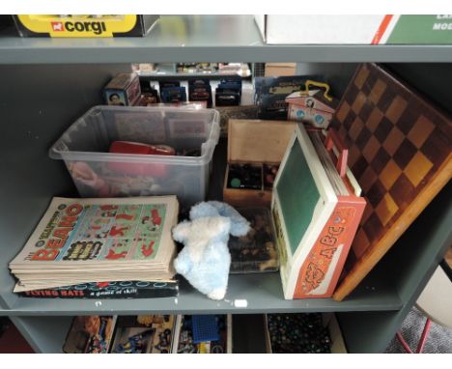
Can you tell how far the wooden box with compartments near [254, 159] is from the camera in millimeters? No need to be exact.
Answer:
985
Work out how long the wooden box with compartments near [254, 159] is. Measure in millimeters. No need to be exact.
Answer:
208
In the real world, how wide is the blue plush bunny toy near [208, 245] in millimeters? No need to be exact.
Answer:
104
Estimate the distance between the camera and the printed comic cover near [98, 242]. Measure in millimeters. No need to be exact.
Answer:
760
